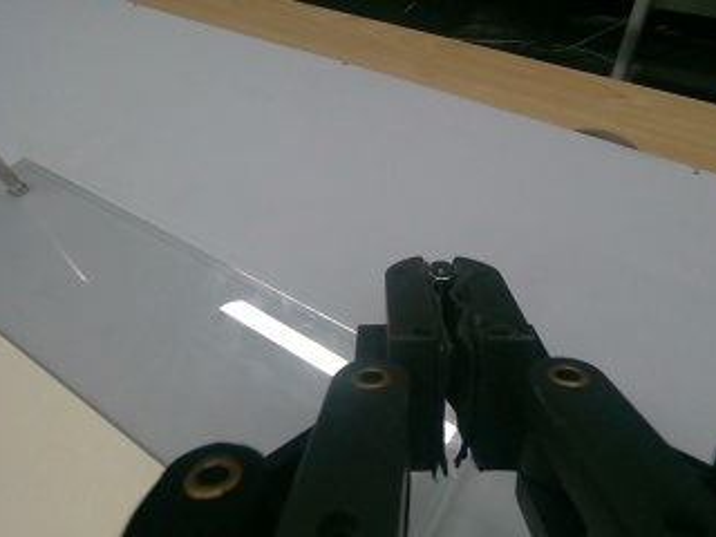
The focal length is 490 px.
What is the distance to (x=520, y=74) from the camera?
314 millimetres

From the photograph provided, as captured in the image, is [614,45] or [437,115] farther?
[614,45]

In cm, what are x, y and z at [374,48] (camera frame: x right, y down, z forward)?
(1.3, -15.9, 35.0)

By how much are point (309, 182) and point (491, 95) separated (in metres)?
0.146

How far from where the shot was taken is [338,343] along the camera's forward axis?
169mm

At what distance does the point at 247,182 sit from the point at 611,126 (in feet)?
0.679

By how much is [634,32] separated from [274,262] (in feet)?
4.973

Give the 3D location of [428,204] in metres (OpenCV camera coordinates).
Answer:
(0.031, -0.028, 0.213)

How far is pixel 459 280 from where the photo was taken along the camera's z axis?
9.5 centimetres

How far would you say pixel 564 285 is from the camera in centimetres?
17.8

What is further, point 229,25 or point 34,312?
point 229,25

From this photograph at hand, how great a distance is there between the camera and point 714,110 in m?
0.275

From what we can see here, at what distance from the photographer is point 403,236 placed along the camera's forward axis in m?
0.201

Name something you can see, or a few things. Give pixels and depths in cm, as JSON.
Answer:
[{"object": "thin upright metal pin", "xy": [439, 269], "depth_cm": 10.2}]

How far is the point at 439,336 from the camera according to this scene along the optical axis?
0.078 metres

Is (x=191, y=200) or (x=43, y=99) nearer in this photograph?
(x=191, y=200)

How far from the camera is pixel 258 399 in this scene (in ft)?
0.518

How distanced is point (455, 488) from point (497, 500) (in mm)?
12
